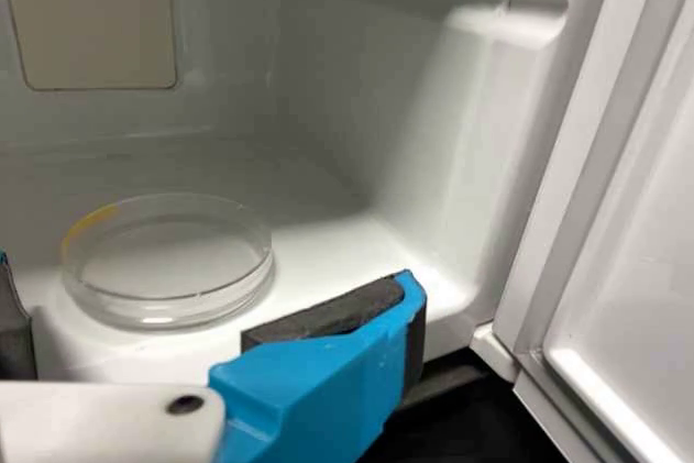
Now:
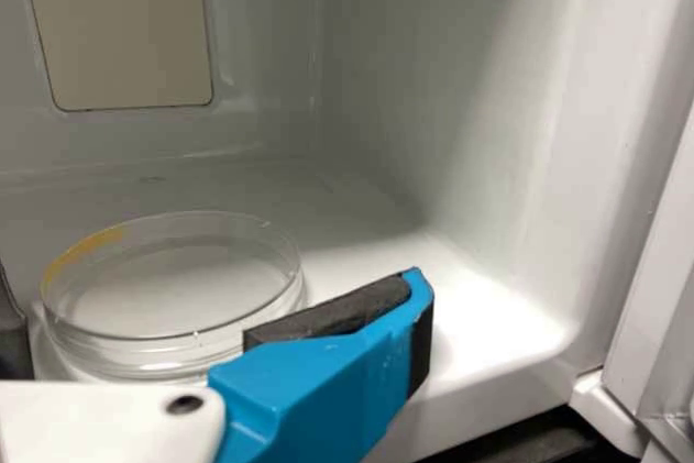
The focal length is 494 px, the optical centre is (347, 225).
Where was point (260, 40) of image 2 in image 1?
[222, 30]
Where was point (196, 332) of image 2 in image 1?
[198, 294]
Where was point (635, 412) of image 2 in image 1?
[512, 351]
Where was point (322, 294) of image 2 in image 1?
[289, 269]
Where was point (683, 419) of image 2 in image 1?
[540, 353]
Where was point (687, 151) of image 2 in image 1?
[550, 172]
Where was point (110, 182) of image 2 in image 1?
[82, 157]
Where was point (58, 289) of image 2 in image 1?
[71, 259]
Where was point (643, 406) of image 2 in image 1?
[518, 346]
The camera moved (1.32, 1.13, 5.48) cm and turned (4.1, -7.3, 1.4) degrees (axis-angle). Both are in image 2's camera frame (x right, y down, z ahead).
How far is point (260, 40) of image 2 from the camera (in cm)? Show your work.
Same point in image 1: (222, 30)
Lens distortion: small
Corrected for the turn = (222, 30) rotated by (-4.1, 7.3, -1.4) degrees = (285, 76)
Shift in y = 76 − 40 = 36 px
Pixels from centre = 76 − 225 = -149 px
Depth = (focal length × move down − pixels from centre × move ahead) / shift = (494 × 1.13 − (-149) × 5.48) / 36 = (558.22 − (-816.52)) / 36 = 1374.74 / 36 = 38.2 cm
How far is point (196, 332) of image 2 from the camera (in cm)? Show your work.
Same point in image 1: (198, 294)
Lens distortion: small
Corrected for the turn = (198, 294) rotated by (-4.1, 7.3, -1.4) degrees = (265, 331)
Shift in x = 265 − 196 = 69 px
Pixels from centre = 265 − 347 = -82 px
Depth = (focal length × move right − pixels from centre × move ahead) / shift = (494 × 1.32 − (-82) × 5.48) / 69 = (652.08 − (-449.36)) / 69 = 1101.44 / 69 = 16.0 cm
